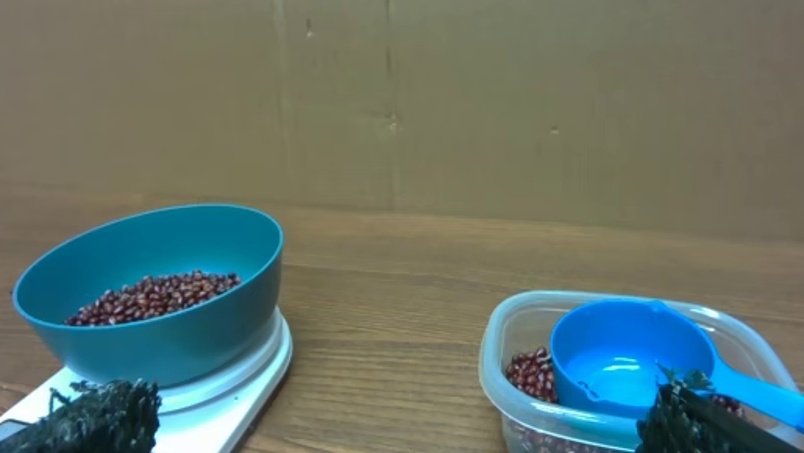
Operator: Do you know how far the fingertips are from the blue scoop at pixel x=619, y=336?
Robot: 27.3 cm
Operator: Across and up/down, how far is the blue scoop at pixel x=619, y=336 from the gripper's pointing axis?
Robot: Right: 13.7 cm, down: 13.2 cm
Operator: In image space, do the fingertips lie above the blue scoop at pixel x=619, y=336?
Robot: No
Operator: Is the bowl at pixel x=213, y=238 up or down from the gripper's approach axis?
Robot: Down
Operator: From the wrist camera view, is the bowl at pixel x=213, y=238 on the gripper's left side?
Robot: Yes
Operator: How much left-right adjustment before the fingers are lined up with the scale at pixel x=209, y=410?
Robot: Left: 12.5 cm
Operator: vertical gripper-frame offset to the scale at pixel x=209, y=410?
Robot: Down: 16.9 cm
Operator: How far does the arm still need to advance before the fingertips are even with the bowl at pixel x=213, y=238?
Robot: 30.3 cm
